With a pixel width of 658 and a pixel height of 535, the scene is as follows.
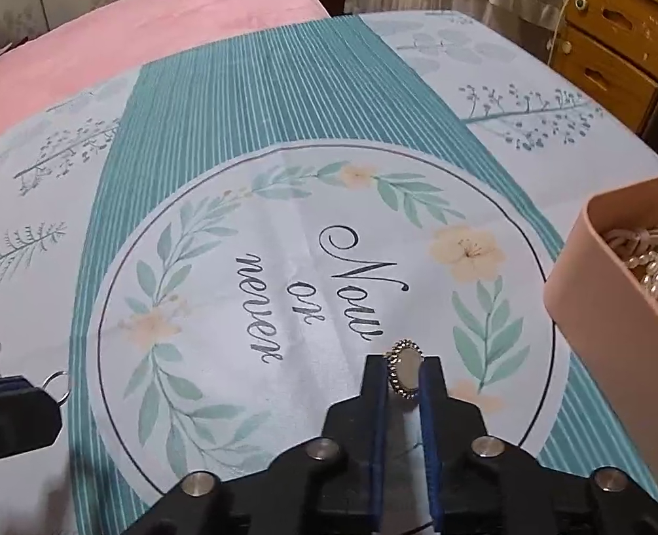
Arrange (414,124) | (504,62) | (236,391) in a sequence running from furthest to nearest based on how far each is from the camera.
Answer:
(504,62), (414,124), (236,391)

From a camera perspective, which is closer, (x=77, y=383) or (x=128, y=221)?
(x=77, y=383)

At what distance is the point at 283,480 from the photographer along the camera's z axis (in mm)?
70

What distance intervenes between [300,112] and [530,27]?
99.7 cm

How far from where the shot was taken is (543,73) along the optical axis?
0.928 ft

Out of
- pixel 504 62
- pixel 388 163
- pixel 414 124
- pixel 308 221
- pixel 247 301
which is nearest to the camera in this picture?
pixel 247 301

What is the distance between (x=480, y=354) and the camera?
0.14 m

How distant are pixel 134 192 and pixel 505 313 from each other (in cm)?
20.6

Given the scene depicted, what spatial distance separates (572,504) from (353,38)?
0.38 meters

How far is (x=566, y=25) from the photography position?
73.9cm

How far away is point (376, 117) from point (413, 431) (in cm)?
18.8

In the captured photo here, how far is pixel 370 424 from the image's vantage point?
3.55 inches

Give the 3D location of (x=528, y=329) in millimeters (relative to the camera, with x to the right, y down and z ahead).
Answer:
(77, 24, 141)

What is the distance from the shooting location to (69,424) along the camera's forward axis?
0.431ft

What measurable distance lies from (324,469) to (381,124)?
0.678ft

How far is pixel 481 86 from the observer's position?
0.26m

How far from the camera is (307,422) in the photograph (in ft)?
0.42

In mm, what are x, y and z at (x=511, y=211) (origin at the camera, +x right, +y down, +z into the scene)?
(88, -28, 180)

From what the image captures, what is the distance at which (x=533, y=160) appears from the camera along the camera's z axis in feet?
0.67

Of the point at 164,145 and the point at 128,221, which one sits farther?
the point at 164,145

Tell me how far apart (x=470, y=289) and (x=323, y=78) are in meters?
0.21

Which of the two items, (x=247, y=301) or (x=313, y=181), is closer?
(x=247, y=301)

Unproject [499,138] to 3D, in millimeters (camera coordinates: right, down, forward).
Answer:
(101, -80, 219)
